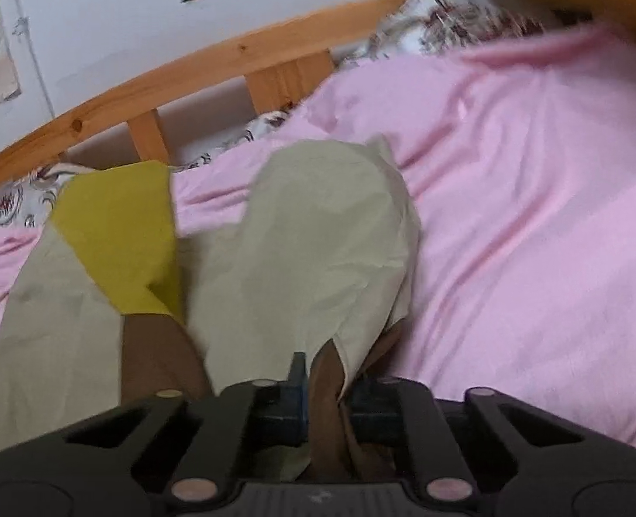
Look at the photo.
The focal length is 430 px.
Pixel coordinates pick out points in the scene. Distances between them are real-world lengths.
Measure how far point (407, 407) and point (578, 469) are from each other.
Answer: 3.8 cm
At what distance from the camera does point (238, 68) appear?
Answer: 53.3 cm
Need depth of the floral pillow @ (459, 17) from the camera.
Answer: 34.5 cm
